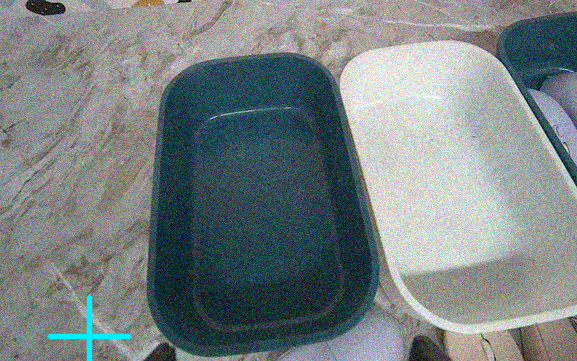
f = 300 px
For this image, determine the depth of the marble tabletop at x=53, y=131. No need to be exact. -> about 34 cm
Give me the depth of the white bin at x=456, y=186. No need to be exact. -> about 30 cm
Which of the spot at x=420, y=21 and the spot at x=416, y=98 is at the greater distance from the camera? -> the spot at x=420, y=21
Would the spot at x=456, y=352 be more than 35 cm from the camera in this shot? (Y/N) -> N
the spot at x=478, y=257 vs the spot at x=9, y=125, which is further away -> the spot at x=9, y=125
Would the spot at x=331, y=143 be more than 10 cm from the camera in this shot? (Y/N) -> Y
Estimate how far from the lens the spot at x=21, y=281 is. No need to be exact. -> about 27 cm
